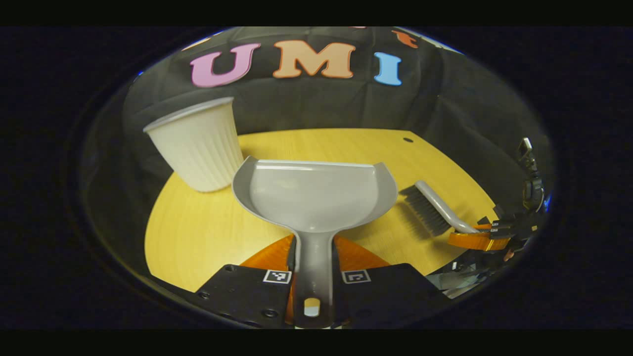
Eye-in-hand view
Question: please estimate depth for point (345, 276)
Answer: The depth is 66 mm.

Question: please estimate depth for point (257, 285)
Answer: The depth is 56 mm.

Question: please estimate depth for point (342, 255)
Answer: The depth is 97 mm.

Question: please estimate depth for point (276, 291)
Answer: The depth is 52 mm.

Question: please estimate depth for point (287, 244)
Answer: The depth is 113 mm.

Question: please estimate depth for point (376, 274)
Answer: The depth is 65 mm.

